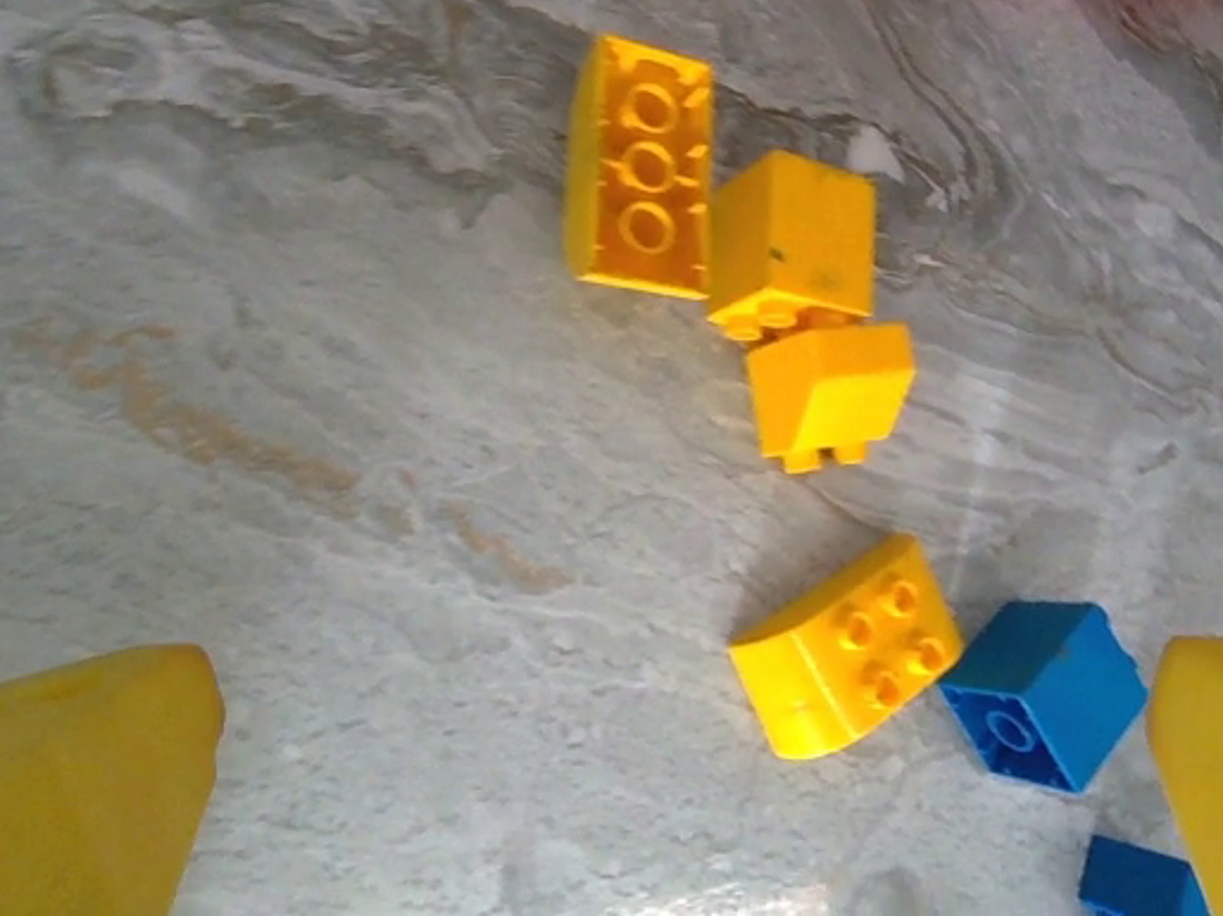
Q1. Considering only the vertical axis of the image, is the orange lego at (869,641) down or up from the yellow brick at (793,224)?
A1. down

Q2. Which horizontal direction does the blue lego at (1043,691) take toward the yellow brick at (793,224) in this image, right or left?
A2. left

Q3. For moving the yellow brick at (793,224) to the blue lego at (1043,691), state the direction in the image: up or down.
A3. down

Q4. Is the orange lego at (869,641) too wide to fit between gripper fingers that open to 0.05 meters?
A4. nope

